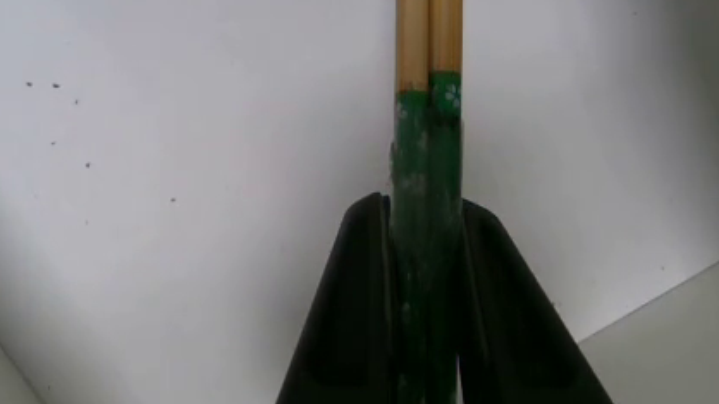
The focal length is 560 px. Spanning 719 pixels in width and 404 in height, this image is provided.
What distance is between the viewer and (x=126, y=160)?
0.600 feet

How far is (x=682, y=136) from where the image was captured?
0.20 meters

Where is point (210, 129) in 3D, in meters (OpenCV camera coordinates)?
(-0.047, -0.023, 0.182)

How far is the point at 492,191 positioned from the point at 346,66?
0.217 feet

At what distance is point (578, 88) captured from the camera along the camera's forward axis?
0.650 feet

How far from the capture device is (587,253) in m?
0.20

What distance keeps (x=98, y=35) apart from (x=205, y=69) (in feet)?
0.11

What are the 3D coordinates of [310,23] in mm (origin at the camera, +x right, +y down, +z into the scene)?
(-16, -58, 185)

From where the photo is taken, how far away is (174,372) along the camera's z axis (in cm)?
20.0

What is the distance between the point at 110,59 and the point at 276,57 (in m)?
0.05

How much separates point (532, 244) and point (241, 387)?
0.12 metres

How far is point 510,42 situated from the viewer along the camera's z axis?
7.66 inches

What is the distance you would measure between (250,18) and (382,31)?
4.3 centimetres

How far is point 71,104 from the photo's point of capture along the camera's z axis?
0.589ft

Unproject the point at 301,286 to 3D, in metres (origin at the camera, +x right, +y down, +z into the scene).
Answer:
(-0.020, 0.029, 0.191)

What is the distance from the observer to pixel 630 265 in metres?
0.20

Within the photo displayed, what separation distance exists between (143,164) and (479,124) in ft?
0.37

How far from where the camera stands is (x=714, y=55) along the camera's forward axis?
0.20m
